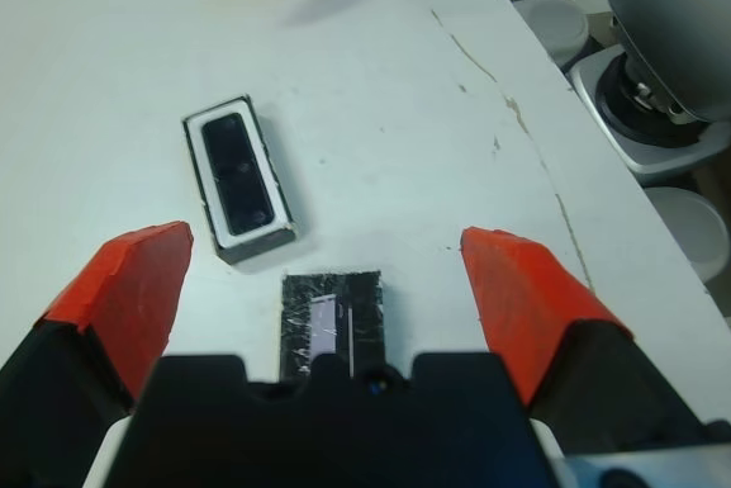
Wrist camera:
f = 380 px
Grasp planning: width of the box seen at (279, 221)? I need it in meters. The box seen at (279, 221) measures 0.048 m across.
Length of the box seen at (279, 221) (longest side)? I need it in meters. The longest visible dimension of the box seen at (279, 221) is 0.106 m.
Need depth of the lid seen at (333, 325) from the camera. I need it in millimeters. The lid seen at (333, 325) sits 215 mm from the camera.
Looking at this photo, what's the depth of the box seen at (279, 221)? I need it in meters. The box seen at (279, 221) lies at roughly 0.235 m from the camera.
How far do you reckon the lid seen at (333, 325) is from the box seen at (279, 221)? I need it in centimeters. The straight-line distance between the lid seen at (333, 325) and the box seen at (279, 221) is 7.3 cm.
